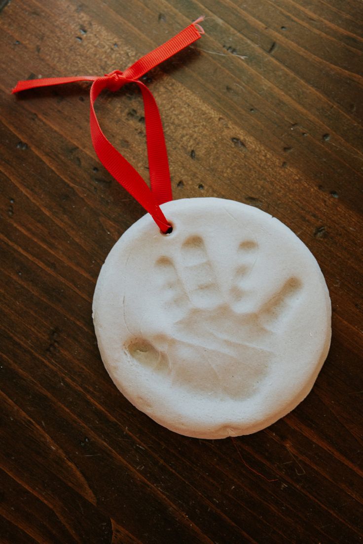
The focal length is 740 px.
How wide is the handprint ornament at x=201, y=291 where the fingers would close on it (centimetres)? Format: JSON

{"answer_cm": 8.2}

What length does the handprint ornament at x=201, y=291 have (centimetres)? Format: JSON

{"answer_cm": 13.9}

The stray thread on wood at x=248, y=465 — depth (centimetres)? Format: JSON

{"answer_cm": 27.7}

